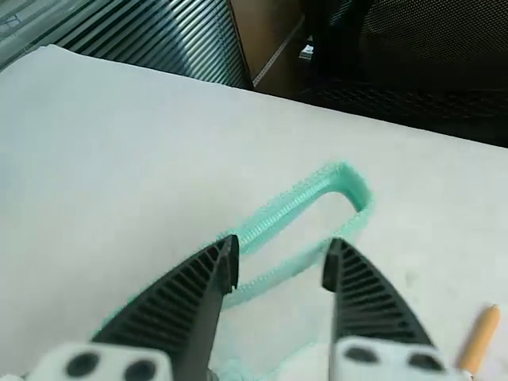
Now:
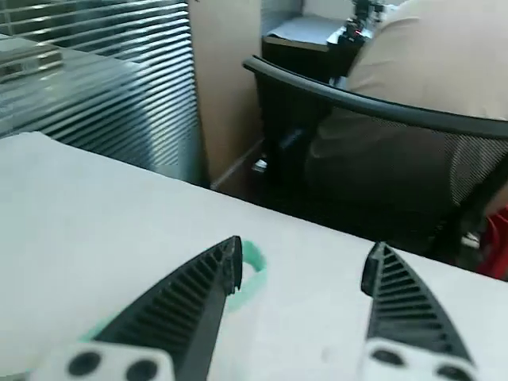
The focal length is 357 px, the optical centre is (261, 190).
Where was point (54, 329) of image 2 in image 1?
[106, 265]
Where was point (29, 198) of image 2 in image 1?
[59, 123]
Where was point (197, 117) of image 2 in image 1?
[227, 0]
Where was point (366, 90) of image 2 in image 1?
out of view
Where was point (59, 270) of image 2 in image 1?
[101, 201]
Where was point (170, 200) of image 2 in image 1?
[207, 110]
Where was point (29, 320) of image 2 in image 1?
[81, 257]
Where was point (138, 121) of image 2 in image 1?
[161, 14]
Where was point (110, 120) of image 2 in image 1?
[131, 18]
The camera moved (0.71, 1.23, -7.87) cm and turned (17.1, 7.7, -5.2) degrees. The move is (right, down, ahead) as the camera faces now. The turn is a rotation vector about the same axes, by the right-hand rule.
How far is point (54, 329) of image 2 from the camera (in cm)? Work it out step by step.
Same point in image 1: (106, 265)
Lens distortion: small
Without the rotation = (106, 265) rotated by (-17.1, -7.7, 5.2) degrees = (9, 378)
Shift in y = 378 - 329 = 49 px
Pixels from centre = 378 - 190 = 188 px
Depth = (focal length * move down - pixels from centre * move ahead) / shift = (357 * 1.23 - 188 * (-7.87)) / 49 = (439.11 - (-1479.56)) / 49 = 1918.67 / 49 = 39.2 cm
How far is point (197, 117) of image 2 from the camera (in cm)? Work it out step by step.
Same point in image 1: (227, 0)
Lens distortion: small
Without the rotation = (227, 0) rotated by (-17.1, -7.7, 5.2) degrees = (195, 115)
Shift in x = 195 - 197 = -2 px, too small to triangulate
Estimated depth: about 122.5 cm
